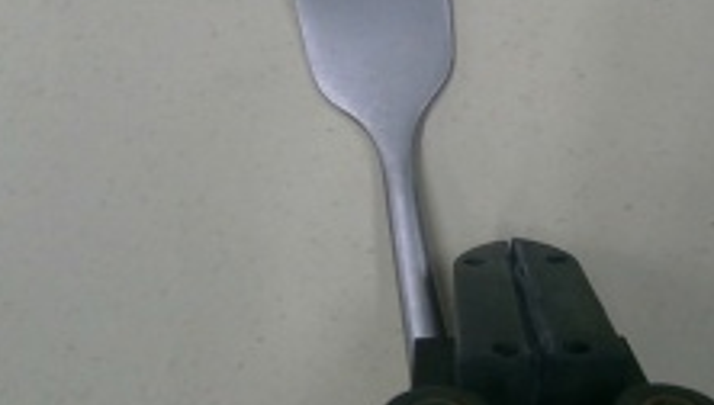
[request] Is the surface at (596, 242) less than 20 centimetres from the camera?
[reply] yes
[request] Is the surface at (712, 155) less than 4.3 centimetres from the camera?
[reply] no
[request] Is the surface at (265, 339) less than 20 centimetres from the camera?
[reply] yes
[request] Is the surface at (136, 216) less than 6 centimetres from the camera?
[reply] no
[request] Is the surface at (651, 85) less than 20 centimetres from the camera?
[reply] yes
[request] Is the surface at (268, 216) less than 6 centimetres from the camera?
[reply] no
